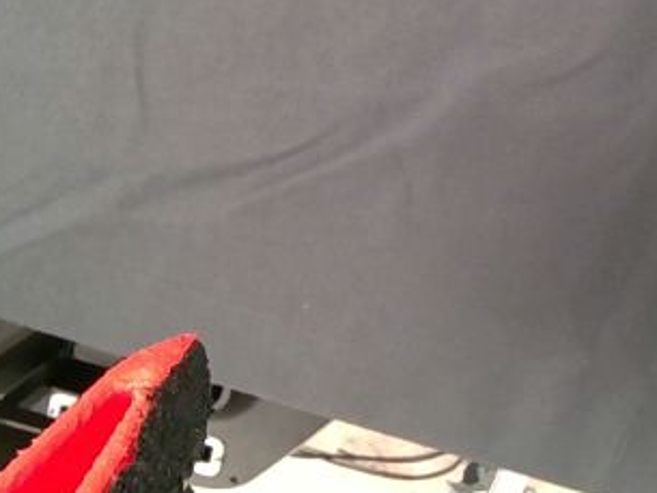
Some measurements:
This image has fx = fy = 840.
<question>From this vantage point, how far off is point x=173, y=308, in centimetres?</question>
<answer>27.3 cm</answer>
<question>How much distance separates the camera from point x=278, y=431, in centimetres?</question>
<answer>111.8 cm</answer>
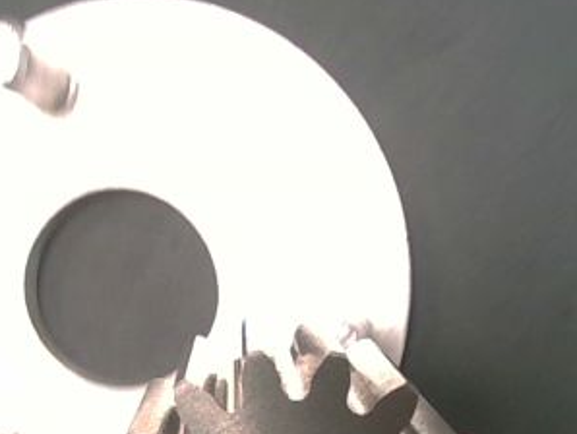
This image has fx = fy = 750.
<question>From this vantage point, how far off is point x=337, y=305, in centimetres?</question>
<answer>17.2 cm</answer>
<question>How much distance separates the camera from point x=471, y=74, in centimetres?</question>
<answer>17.7 cm</answer>
